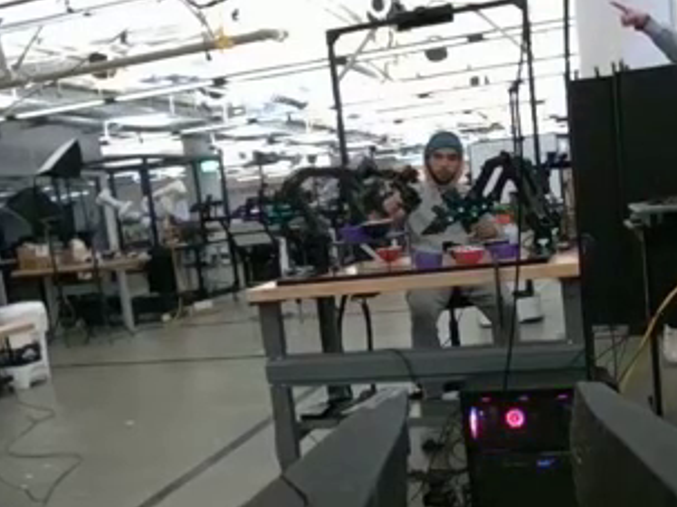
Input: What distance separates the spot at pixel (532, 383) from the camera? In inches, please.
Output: 85.8 in
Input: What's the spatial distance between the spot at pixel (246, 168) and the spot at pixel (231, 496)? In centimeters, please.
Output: 326.0 cm
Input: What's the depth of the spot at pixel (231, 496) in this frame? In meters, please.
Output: 2.831 m
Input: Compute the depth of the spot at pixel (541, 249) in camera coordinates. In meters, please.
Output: 2.289 m
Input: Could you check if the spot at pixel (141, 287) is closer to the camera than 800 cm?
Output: yep
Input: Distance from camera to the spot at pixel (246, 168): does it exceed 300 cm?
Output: yep
